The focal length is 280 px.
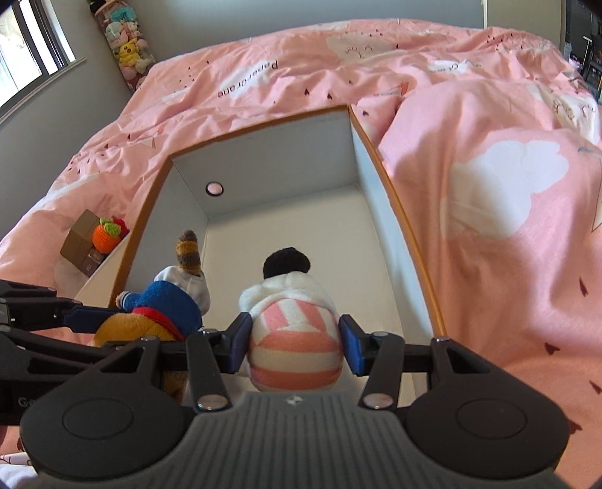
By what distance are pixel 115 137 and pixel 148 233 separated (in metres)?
0.534

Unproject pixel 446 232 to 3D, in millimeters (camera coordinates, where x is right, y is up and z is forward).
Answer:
(142, 19, 240)

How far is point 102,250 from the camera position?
0.317 metres

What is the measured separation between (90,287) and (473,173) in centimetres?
44.3

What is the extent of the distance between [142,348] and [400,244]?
0.167m

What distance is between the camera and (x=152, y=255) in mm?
242

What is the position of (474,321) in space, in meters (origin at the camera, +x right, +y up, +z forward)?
(0.137, -0.053, 0.182)

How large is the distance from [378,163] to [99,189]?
465 mm

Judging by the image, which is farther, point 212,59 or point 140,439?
point 212,59

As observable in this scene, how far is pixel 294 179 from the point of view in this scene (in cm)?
33.9

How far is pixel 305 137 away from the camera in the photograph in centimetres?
29.3

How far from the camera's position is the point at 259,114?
1.622ft

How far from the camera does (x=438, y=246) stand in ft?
0.789

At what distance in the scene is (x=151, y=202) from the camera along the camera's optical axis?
25.3cm

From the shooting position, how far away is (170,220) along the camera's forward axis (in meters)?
0.284

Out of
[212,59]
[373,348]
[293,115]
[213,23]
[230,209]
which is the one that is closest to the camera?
[373,348]

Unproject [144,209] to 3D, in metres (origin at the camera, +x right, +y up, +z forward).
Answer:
(-0.146, 0.042, 0.242)

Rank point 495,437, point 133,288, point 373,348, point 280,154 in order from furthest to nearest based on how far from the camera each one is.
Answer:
point 280,154 > point 133,288 > point 373,348 > point 495,437

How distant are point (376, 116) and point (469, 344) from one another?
1.136 ft

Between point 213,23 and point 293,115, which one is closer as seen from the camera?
point 293,115

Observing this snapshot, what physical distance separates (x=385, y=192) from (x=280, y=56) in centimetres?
57.0

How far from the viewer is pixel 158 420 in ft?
0.151
